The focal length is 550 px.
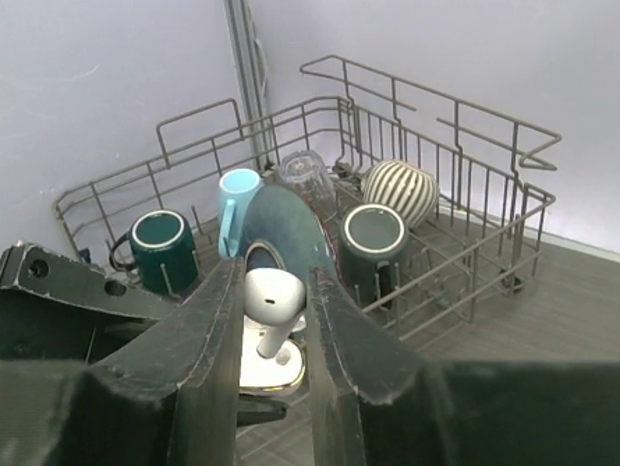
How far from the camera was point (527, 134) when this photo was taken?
776mm

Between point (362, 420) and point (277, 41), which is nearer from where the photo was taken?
point (362, 420)

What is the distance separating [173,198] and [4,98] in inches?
12.29

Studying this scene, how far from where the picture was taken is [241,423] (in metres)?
0.232

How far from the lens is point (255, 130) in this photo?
104.5 cm

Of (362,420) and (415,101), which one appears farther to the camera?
(415,101)

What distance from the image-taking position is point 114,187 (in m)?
0.813

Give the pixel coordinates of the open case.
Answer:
(282, 366)

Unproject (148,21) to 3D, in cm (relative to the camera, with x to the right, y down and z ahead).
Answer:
(-24.0, -31.3, 78.7)

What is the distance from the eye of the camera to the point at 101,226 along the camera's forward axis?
817 mm

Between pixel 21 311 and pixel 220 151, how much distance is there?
30.91 inches

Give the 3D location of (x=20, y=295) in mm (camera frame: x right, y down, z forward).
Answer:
(-119, 25, 218)

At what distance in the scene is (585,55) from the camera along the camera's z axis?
67.8 centimetres

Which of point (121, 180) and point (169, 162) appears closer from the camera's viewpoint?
point (121, 180)

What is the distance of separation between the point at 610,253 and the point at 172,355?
2.743 ft

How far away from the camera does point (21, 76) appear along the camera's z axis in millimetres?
661

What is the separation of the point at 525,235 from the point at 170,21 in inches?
24.67

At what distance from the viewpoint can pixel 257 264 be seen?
590mm
